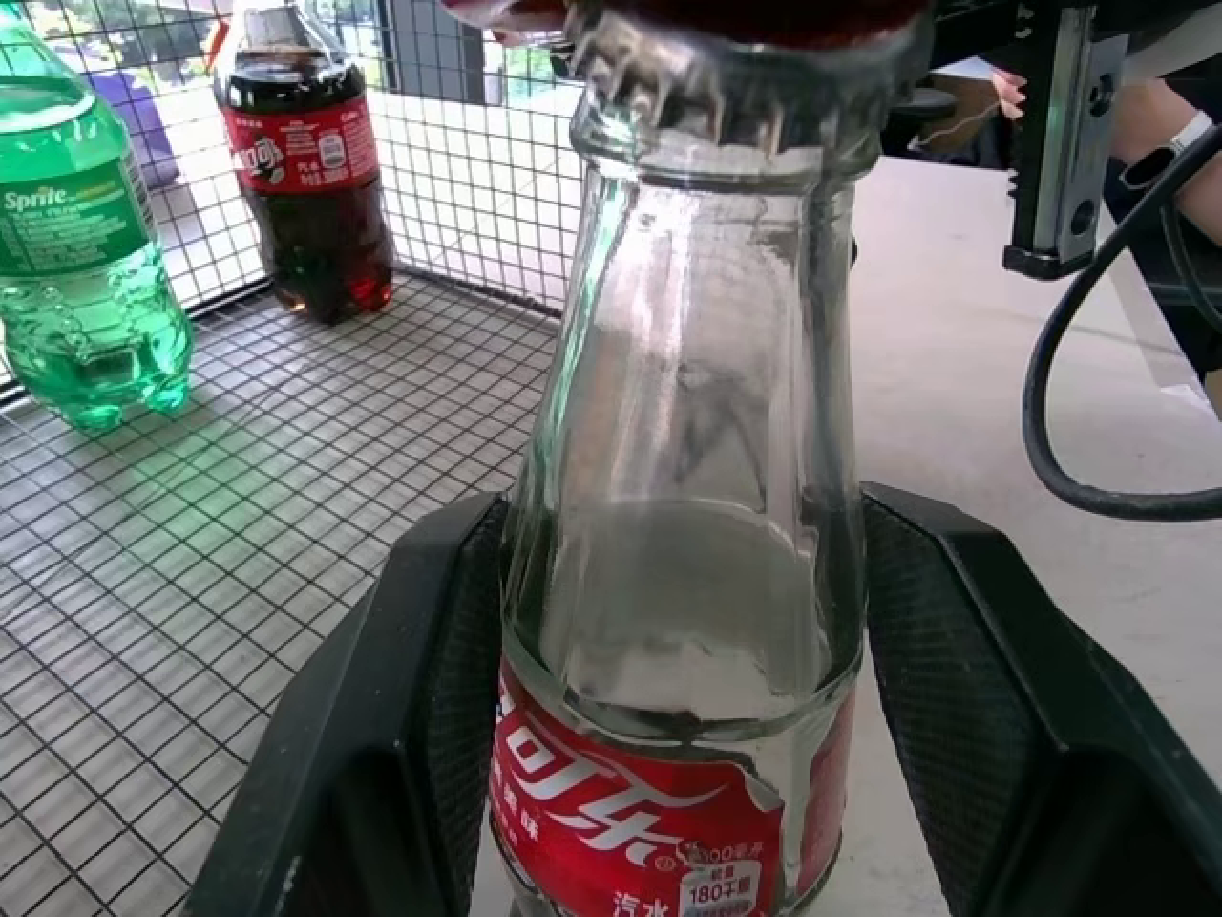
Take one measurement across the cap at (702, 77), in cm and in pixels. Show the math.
True size: about 3.1 cm
Edges: (577, 73), (911, 85)
Size in the image = sqrt((911 - 577)^2 + (85 - 73)^2) = 334 px
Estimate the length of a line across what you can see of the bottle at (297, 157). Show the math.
True size: about 5.7 cm
Edges: (239, 174), (373, 137)
Size in the image = sqrt((373 - 239)^2 + (174 - 137)^2) = 139 px
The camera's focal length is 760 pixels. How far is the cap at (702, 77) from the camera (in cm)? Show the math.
Depth = focal length * true size / size in the image = 760 * 3.1 / 334 = 7.1 cm
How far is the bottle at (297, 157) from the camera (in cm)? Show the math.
Depth = focal length * true size / size in the image = 760 * 5.7 / 139 = 31.2 cm
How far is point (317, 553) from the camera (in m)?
0.245
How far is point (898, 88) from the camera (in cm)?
7.0
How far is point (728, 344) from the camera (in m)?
0.079
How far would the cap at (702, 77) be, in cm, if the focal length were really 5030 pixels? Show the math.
Depth = focal length * true size / size in the image = 5030 * 3.1 / 334 = 46.7 cm
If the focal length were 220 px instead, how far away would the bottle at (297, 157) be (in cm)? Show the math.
Depth = focal length * true size / size in the image = 220 * 5.7 / 139 = 9.0 cm
